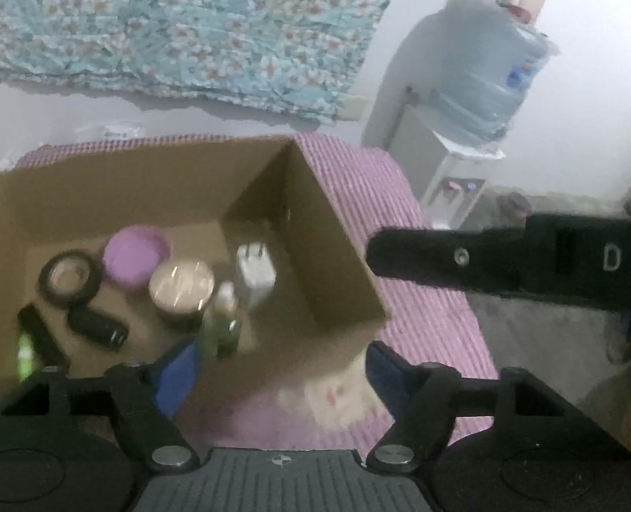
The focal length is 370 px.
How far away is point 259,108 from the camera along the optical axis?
920 millimetres

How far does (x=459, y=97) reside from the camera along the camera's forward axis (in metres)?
0.879

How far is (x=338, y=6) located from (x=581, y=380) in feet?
4.303

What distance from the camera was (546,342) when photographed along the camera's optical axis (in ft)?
3.377

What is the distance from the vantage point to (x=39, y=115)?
729 millimetres

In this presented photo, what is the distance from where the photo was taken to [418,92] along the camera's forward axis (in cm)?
101.2

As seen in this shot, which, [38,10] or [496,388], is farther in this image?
[38,10]

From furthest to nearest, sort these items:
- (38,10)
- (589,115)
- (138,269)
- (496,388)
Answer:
(589,115), (38,10), (138,269), (496,388)

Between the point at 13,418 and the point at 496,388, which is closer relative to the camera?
the point at 13,418

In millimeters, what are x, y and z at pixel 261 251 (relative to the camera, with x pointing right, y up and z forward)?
(-48, 4, 335)

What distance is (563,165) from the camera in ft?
4.807

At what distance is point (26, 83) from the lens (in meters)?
0.650

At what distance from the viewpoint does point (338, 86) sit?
3.051ft

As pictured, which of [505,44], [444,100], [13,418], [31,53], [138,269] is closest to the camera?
[13,418]

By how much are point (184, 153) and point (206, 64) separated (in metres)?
0.599

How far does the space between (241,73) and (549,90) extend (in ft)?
3.561

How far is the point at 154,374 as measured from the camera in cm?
9.3

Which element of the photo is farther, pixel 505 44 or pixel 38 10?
pixel 505 44

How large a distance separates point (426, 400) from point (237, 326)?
209mm

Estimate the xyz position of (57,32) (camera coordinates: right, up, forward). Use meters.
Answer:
(-0.557, 0.504, 0.579)

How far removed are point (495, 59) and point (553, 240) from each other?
0.912m

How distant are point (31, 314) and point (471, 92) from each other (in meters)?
0.991

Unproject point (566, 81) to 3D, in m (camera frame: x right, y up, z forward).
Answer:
(0.951, 0.643, 1.062)
